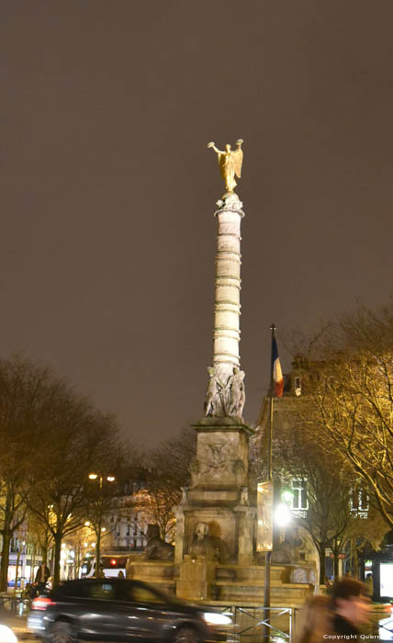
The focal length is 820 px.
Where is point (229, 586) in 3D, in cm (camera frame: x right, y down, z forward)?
(114, 927, 2859)

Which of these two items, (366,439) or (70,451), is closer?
(366,439)

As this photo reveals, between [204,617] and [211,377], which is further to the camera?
[211,377]

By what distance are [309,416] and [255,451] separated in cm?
3678

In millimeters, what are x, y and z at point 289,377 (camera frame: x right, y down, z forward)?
(8681, 5174, 76125)

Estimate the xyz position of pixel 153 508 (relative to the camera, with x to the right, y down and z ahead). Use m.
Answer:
(-3.52, 15.39, 67.31)

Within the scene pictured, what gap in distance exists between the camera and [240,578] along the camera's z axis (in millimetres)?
29703

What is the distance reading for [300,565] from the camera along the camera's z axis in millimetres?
31062

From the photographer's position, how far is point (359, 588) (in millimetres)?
6547

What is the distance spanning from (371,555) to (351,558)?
23.0 m

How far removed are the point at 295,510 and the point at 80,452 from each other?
22.0 m

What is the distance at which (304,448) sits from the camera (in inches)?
1932

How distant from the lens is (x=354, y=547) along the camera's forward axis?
203 feet

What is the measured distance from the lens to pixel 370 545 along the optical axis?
215ft

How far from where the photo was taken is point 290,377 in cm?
7381

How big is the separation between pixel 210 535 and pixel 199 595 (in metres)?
3.46

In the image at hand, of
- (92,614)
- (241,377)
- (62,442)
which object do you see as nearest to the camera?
(92,614)

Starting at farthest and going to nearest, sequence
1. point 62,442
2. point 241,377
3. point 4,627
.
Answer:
point 62,442 > point 241,377 > point 4,627

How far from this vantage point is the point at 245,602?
2761 cm

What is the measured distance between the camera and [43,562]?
166ft

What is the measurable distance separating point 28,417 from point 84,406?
7924 mm

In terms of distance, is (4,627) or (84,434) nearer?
(4,627)

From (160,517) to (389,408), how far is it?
45.7 metres
